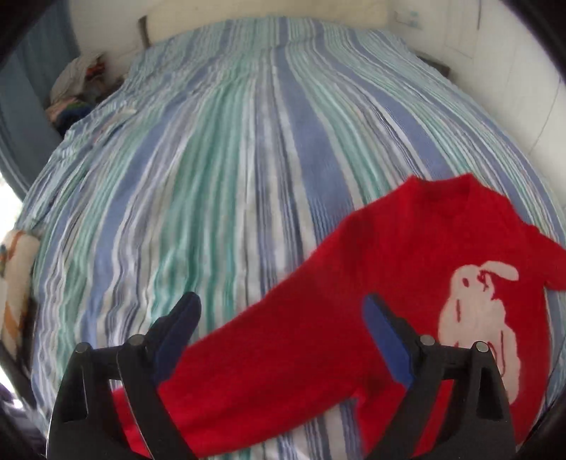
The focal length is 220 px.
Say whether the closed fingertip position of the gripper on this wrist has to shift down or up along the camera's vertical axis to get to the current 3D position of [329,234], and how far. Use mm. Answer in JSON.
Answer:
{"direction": "up", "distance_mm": 36}

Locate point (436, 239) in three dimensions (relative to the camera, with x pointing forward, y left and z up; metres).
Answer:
(0.204, -0.178, -0.005)

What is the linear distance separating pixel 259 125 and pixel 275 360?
33.9 cm

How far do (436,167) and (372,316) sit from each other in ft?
0.98

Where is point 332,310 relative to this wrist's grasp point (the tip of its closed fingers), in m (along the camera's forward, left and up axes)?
(0.049, -0.046, -0.030)

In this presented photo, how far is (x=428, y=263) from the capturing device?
19.3 cm

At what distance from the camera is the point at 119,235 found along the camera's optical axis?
0.24 m

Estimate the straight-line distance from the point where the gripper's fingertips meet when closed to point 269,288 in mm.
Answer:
70

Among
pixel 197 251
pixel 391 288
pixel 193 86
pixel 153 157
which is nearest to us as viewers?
pixel 391 288

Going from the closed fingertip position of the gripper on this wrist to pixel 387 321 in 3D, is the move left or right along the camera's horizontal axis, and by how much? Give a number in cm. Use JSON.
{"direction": "right", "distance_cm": 4.6}

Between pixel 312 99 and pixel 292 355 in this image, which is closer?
pixel 292 355

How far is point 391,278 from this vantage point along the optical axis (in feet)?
0.62

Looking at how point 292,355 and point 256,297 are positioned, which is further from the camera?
point 256,297

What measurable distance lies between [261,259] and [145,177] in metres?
0.24

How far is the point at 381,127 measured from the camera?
1.048 feet

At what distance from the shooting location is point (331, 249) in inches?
8.14

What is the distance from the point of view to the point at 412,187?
23.3 centimetres

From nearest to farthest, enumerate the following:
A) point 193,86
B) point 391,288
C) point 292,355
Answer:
point 292,355 → point 391,288 → point 193,86

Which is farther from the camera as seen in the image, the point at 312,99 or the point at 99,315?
the point at 312,99

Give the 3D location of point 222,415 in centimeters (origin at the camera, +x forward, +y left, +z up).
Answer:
(13.4, 4.9, -15.2)

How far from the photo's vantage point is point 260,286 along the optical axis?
20.0 cm

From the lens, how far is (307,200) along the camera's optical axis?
0.25 m

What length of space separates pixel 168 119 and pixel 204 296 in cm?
42.1

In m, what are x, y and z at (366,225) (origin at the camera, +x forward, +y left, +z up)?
(0.217, -0.090, 0.010)

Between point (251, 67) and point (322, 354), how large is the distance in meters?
0.79

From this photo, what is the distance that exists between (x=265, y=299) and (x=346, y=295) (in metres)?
0.07

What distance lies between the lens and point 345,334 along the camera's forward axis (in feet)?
0.55
